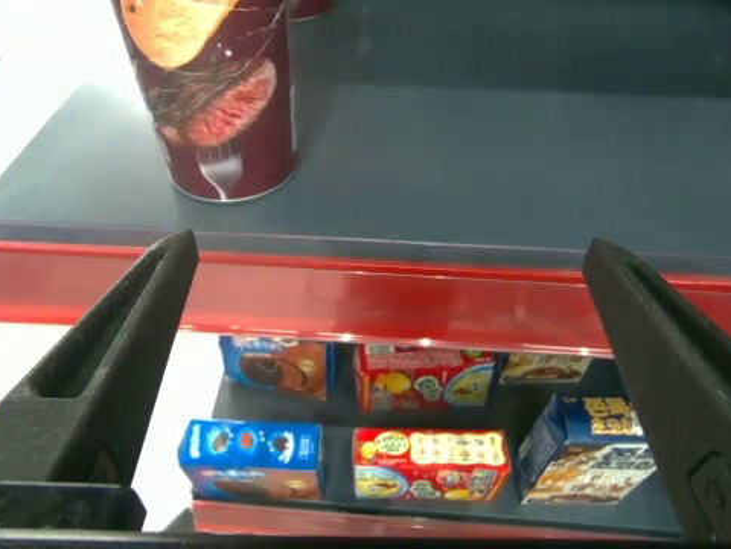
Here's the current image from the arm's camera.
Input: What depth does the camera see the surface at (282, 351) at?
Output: 19.6 in, roughly.
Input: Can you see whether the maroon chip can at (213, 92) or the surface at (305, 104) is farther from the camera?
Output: The surface at (305, 104) is the farther one.
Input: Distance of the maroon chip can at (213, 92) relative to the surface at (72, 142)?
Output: ~4.4 in
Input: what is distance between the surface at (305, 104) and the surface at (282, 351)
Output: Somewhere around 11.2 in.
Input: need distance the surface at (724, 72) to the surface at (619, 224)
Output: I get 7.0 in.
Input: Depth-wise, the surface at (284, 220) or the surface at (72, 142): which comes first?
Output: The surface at (284, 220), it seems.
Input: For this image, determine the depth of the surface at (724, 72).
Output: Close to 12.4 in.
